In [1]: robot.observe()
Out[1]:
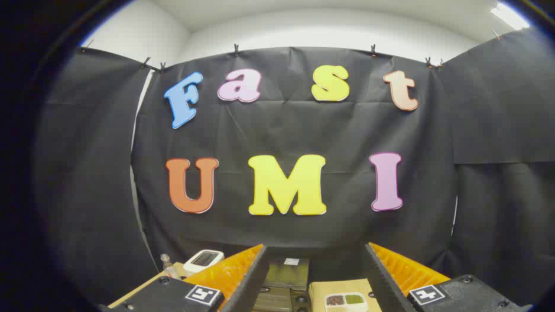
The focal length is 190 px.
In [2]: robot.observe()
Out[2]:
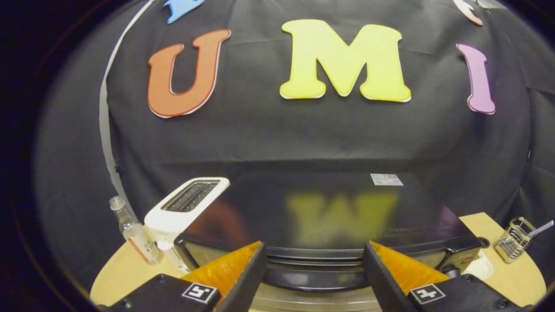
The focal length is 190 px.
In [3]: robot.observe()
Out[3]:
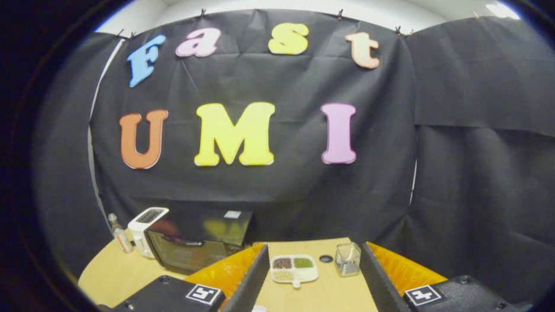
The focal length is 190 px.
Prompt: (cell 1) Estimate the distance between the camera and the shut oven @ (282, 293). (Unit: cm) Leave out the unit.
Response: 40

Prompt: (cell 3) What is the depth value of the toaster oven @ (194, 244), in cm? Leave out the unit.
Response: 44

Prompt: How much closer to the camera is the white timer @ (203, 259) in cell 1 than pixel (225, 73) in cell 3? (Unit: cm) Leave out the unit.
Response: 13

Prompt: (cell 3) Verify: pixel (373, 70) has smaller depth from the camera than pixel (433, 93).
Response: No.

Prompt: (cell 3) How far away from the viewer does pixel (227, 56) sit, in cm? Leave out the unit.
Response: 78

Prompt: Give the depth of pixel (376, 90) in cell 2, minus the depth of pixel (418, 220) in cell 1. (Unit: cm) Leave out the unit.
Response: -25

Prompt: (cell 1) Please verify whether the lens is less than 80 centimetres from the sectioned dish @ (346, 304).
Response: Yes.

